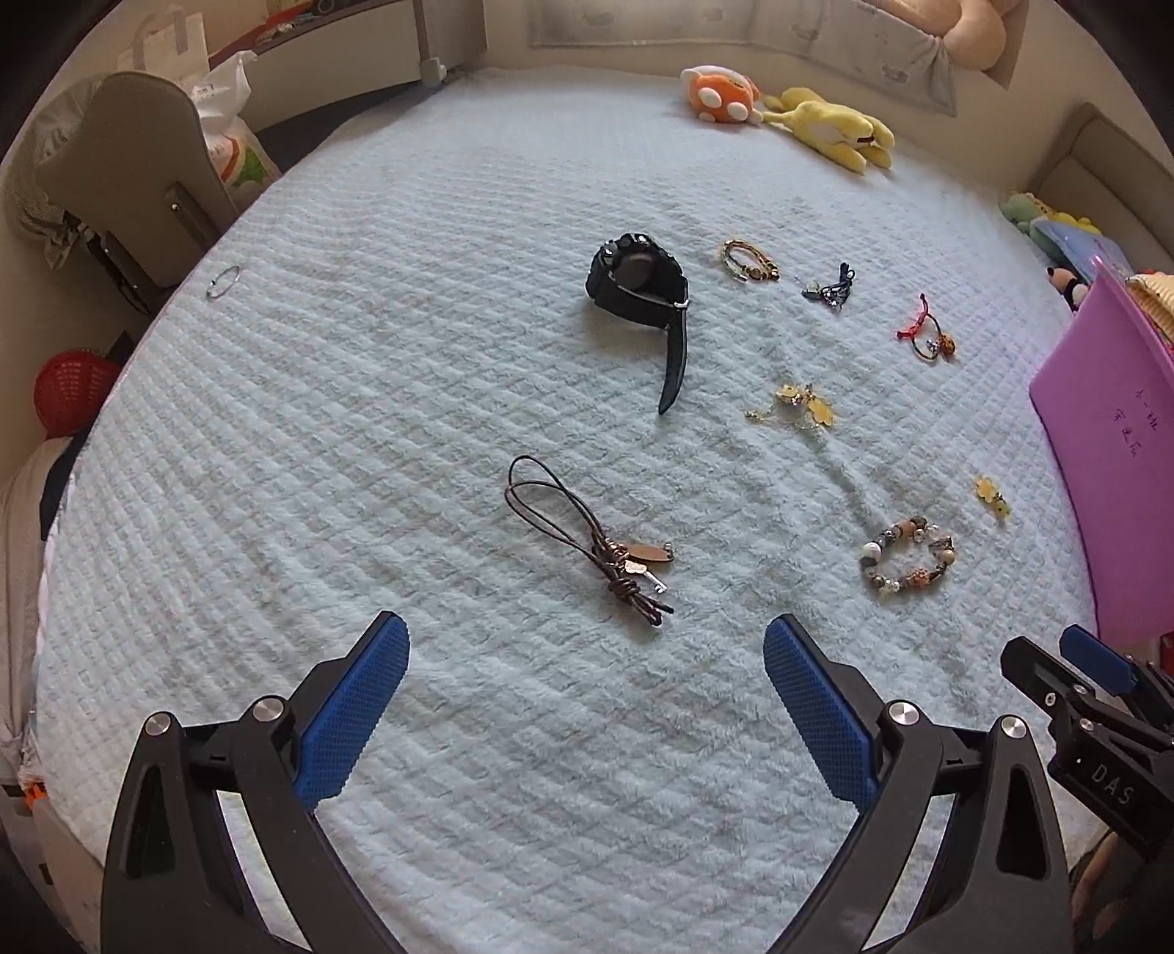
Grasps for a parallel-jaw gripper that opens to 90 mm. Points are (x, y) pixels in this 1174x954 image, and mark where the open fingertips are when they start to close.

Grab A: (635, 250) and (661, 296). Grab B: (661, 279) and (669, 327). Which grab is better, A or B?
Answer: A

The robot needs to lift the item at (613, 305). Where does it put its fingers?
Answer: [[583, 305], [696, 283]]

